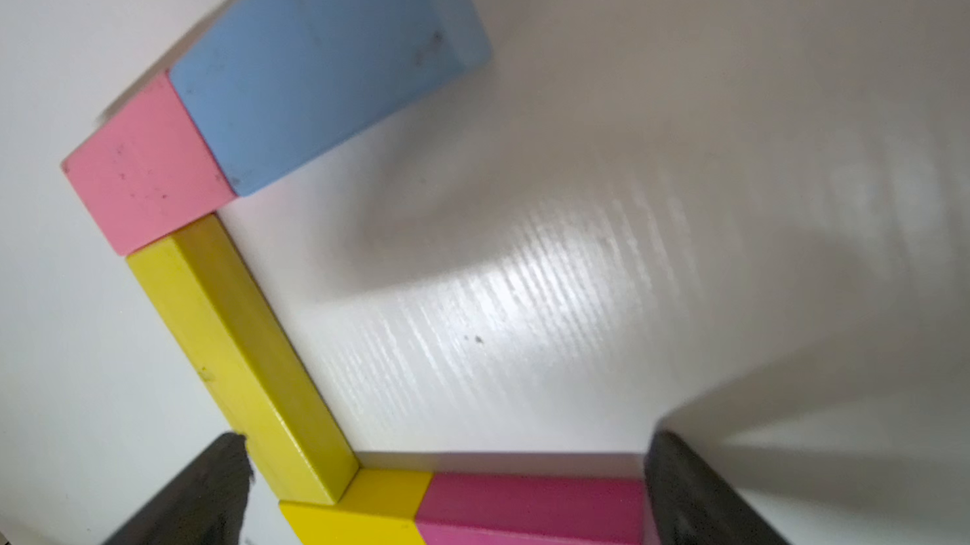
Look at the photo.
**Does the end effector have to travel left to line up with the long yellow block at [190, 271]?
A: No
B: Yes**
B

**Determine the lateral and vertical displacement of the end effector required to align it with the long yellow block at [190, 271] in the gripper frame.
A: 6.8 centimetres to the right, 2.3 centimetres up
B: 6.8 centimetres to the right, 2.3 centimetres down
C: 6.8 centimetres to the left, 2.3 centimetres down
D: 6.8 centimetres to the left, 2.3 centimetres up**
D

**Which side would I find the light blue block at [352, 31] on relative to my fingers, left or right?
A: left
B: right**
A

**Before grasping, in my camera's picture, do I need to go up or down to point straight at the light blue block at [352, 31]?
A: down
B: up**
B

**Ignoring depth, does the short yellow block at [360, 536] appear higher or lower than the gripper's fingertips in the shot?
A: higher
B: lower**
B

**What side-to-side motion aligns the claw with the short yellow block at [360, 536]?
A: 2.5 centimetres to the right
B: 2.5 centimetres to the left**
B

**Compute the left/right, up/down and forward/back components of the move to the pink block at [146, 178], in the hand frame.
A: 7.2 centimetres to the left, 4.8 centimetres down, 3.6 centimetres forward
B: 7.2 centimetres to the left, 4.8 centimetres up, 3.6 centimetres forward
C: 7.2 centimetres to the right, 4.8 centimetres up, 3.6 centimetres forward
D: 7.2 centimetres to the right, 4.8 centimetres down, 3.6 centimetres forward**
B

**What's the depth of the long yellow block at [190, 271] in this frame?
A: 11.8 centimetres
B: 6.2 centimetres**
A

